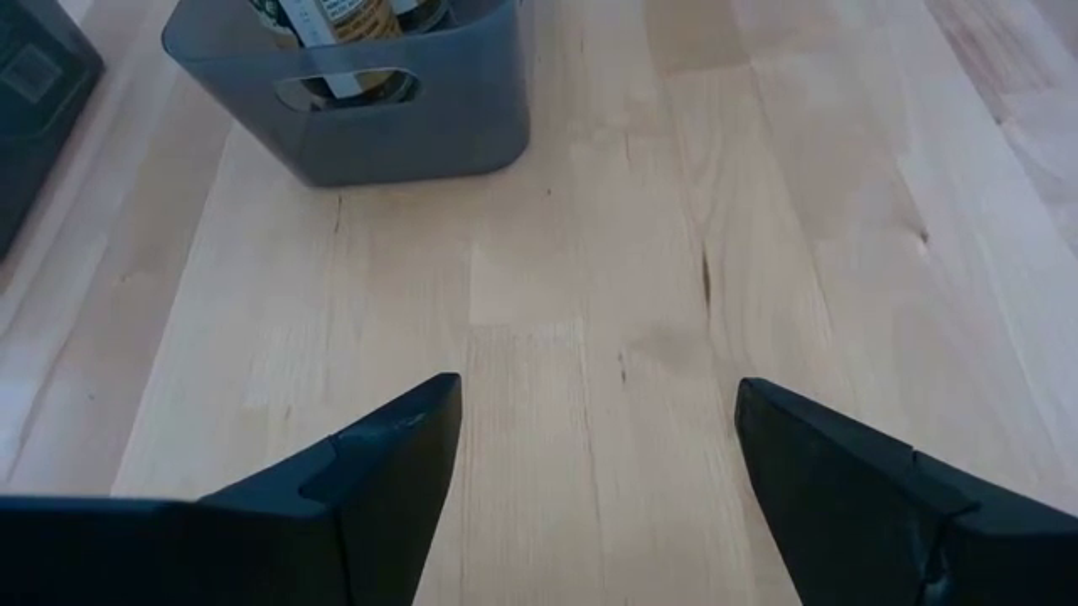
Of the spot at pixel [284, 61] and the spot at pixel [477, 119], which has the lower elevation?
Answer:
the spot at pixel [477, 119]
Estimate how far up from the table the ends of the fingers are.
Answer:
88 mm
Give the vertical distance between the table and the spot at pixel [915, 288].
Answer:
0 mm
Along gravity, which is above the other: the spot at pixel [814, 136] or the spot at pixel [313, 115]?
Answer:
the spot at pixel [313, 115]
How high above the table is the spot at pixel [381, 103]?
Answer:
52 mm
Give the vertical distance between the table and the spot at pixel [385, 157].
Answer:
21 mm
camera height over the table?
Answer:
194 mm
